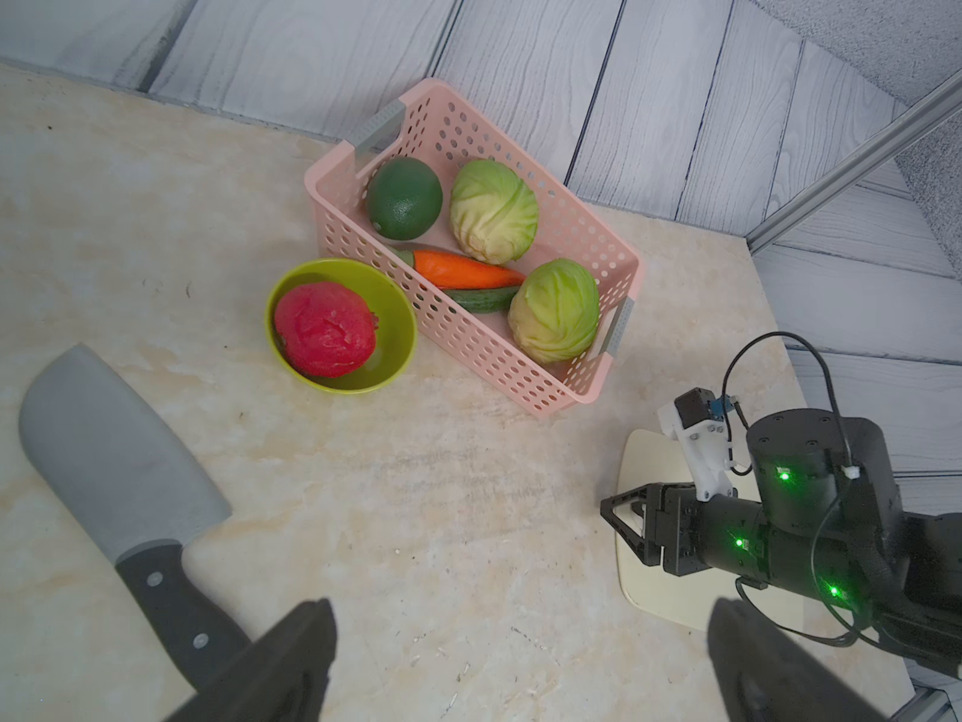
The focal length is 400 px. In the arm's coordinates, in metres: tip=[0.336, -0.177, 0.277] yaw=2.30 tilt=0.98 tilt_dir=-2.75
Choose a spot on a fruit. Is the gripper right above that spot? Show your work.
Fruit: pixel (326, 328)
Where the gripper would land: (358, 587)
Offset right in the image ≈ -0.055 m
Offset up in the image ≈ 0.161 m
Image right, in the arm's axes = (cos(yaw), sin(yaw)) = (cos(2.30), sin(2.30)) = (-0.666, 0.746)
Image up, in the arm's axes = (-sin(yaw), cos(yaw)) = (-0.746, -0.666)
Move = offset right · image right + offset up · image up = -0.055 · (-0.666, 0.746) + 0.161 · (-0.746, -0.666) = (-0.083, -0.148) m
New position = tip + move = (0.336, -0.177) + (-0.083, -0.148) = (0.253, -0.325) m
Length of the move = √((-0.083)² + (-0.148)²) = 0.170 m
Lined up (within 0.02 m)? 0.170 ≥ 0.02, so no
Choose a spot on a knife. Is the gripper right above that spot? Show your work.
Knife: pixel (125, 462)
Where the gripper would land: (358, 587)
Offset right in the image ≈ -0.161 m
Offset up in the image ≈ 0.073 m
Image right, in the arm's axes = (cos(yaw), sin(yaw)) = (cos(2.30), sin(2.30)) = (-0.666, 0.746)
Image up, in the arm's axes = (-sin(yaw), cos(yaw)) = (-0.746, -0.666)
Move = offset right · image right + offset up · image up = -0.161 · (-0.666, 0.746) + 0.073 · (-0.746, -0.666) = (0.053, -0.169) m
New position = tip + move = (0.336, -0.177) + (0.053, -0.169) = (0.389, -0.346) m
Length of the move = √(0.053² + (-0.169)²) = 0.177 m
Lined up (within 0.02 m)? 0.177 ≥ 0.02, so no
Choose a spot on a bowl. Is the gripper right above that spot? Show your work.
Bowl: pixel (398, 299)
Where the gripper would land: (358, 587)
Offset right in the image ≈ -0.004 m
Offset up in the image ≈ 0.210 m
Image right, in the arm's axes = (cos(yaw), sin(yaw)) = (cos(2.30), sin(2.30)) = (-0.666, 0.746)
Image up, in the arm's axes = (-sin(yaw), cos(yaw)) = (-0.746, -0.666)
Move = offset right · image right + offset up · image up = -0.004 · (-0.666, 0.746) + 0.210 · (-0.746, -0.666) = (-0.154, -0.143) m
New position = tip + move = (0.336, -0.177) + (-0.154, -0.143) = (0.182, -0.320) m
Length of the move = √((-0.154)² + (-0.143)²) = 0.210 m
Lined up (within 0.02 m)? 0.210 ≥ 0.02, so no
